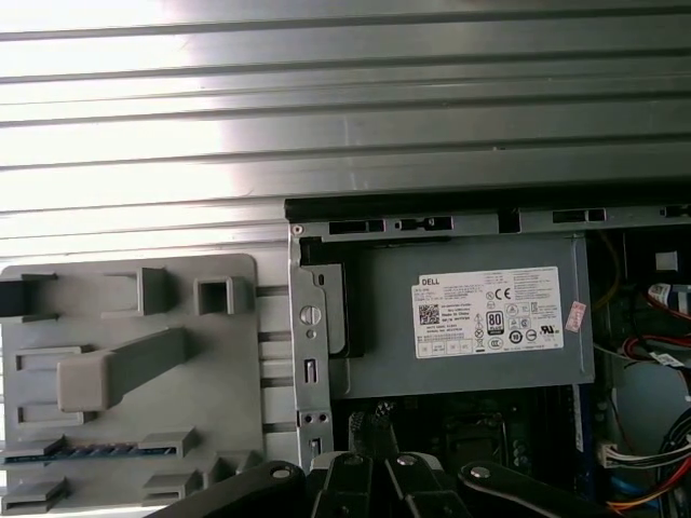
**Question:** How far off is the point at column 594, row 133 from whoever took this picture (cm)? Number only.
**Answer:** 38.2

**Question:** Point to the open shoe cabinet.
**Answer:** No open shoe cabinet in this image

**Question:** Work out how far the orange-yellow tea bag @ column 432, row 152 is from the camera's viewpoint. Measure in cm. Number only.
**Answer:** No orange-yellow tea bag in this image

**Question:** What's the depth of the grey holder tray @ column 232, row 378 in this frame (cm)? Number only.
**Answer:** 36.7

